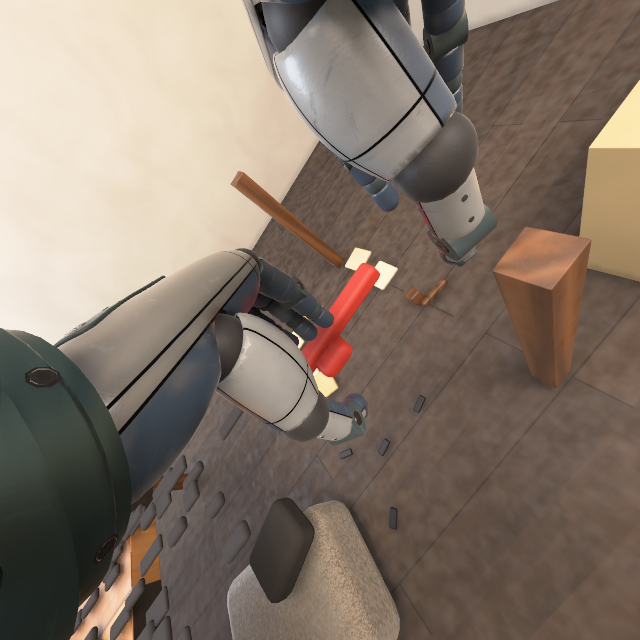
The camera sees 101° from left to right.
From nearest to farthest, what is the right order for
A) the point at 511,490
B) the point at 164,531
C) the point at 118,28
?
the point at 511,490 < the point at 118,28 < the point at 164,531

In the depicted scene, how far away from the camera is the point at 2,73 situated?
119.6 cm

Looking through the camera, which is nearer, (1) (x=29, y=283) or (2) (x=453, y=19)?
(2) (x=453, y=19)

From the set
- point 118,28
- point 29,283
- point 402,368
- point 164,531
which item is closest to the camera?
point 402,368

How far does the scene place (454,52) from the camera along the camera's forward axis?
11.2 centimetres

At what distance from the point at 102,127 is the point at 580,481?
247.1 cm

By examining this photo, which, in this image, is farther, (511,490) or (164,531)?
(164,531)

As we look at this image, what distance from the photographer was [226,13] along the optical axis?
1.489 meters

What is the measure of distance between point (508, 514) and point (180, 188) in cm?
226.7

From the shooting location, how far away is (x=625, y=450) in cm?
61.5

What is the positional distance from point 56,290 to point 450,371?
2.272 m

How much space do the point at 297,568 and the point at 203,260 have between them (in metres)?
0.991

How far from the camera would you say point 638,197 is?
19.65 inches

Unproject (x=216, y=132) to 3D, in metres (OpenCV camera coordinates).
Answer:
(-0.678, -1.229, 1.716)

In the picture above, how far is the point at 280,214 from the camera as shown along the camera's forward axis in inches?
44.23

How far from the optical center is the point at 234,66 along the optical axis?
5.291ft

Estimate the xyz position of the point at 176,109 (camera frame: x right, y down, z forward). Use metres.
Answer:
(-0.856, -1.256, 1.562)

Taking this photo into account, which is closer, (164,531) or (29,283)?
(29,283)

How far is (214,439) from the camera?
1.665 meters

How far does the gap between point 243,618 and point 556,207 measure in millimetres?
1713

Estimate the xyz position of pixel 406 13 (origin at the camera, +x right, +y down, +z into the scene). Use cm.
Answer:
(3.5, -12.3, 10.5)

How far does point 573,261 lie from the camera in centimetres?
25.6

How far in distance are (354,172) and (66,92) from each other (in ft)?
6.703
